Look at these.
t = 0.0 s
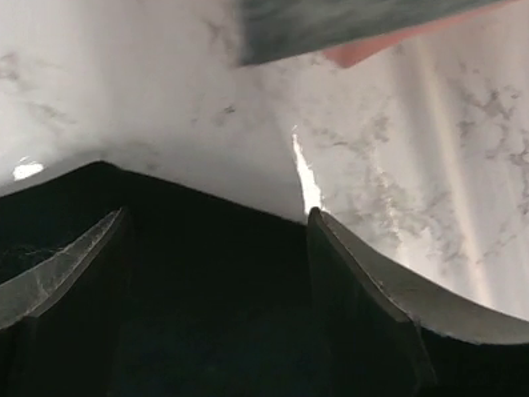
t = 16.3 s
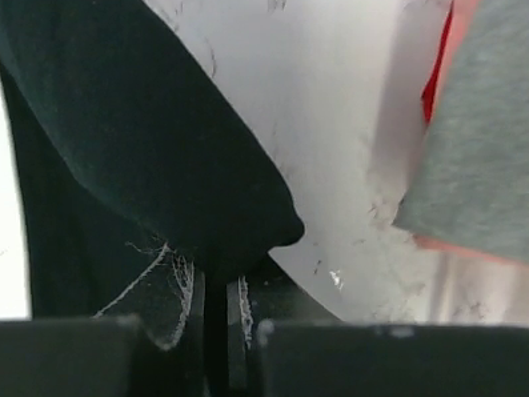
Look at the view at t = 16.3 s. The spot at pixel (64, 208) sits 323 mm from the camera.
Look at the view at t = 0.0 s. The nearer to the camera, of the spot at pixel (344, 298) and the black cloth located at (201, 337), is the spot at pixel (344, 298).
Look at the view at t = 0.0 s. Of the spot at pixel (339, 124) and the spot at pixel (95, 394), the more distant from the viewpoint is the spot at pixel (339, 124).
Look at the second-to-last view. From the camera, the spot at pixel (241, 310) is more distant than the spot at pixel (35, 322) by 95 mm.
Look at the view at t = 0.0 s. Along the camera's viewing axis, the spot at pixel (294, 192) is 164 mm out.
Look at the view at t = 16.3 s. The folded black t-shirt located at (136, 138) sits 140 mm from the camera.
